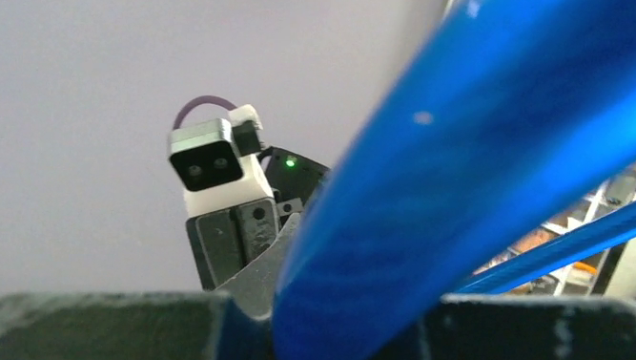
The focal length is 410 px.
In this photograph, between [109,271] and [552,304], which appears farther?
[109,271]

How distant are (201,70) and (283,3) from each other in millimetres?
182

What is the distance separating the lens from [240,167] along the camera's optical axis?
279 mm

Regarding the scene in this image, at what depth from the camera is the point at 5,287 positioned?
705 millimetres

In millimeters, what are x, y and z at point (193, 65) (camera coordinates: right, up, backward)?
(-210, 193, -692)

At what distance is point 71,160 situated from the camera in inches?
26.98

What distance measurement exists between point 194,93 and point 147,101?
0.077 m

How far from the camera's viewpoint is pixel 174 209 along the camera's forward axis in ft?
2.473

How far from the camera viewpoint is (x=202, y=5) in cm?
66.9

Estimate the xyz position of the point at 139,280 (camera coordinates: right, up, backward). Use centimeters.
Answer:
(-32.9, -18.5, -77.0)

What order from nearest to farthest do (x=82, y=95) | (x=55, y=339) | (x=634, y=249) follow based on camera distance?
1. (x=55, y=339)
2. (x=82, y=95)
3. (x=634, y=249)

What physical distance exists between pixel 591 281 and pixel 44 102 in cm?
446.5

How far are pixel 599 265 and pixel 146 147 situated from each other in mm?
4343

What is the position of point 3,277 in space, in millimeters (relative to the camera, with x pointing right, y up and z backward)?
(-526, -162, -700)

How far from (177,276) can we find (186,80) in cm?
36.6

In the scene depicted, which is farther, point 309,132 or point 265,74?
point 309,132

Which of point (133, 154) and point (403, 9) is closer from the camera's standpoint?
point (133, 154)

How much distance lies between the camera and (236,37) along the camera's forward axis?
0.697 meters

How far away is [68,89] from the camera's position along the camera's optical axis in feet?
2.150

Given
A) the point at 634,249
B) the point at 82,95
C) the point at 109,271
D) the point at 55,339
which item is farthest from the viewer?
the point at 634,249

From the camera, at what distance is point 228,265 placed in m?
0.255

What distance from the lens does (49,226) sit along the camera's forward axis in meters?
0.701

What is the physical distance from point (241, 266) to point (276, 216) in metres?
0.038
